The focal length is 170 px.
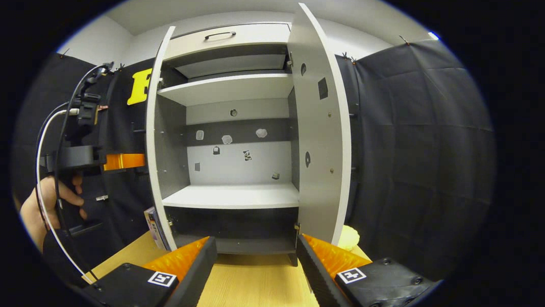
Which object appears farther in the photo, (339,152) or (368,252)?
(368,252)

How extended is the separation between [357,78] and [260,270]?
4.623ft

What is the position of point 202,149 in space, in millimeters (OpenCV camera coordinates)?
(-310, -24, 686)

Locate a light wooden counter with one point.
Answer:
[253,299]

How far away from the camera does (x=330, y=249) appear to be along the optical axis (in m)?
0.104

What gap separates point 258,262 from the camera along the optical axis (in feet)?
1.655

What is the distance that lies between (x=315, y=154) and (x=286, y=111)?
16.81 inches

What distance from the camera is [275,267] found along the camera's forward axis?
473 mm

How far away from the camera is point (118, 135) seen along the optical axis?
687mm

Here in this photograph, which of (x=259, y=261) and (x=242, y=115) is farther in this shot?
(x=242, y=115)

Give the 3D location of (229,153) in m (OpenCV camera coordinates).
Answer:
(-0.187, -0.001, 0.695)

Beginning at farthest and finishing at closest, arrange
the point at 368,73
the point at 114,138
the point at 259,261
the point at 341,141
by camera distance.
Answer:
the point at 368,73 → the point at 114,138 → the point at 259,261 → the point at 341,141

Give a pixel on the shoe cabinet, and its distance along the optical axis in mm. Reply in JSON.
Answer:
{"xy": [232, 192], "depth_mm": 579}

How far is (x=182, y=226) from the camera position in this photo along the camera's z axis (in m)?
0.560

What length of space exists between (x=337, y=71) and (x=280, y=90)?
1.406ft

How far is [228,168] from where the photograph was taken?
69.8 cm

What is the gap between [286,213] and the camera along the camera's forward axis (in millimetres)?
724

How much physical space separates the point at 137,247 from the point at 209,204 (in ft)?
1.894

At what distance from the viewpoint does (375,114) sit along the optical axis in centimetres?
88.4
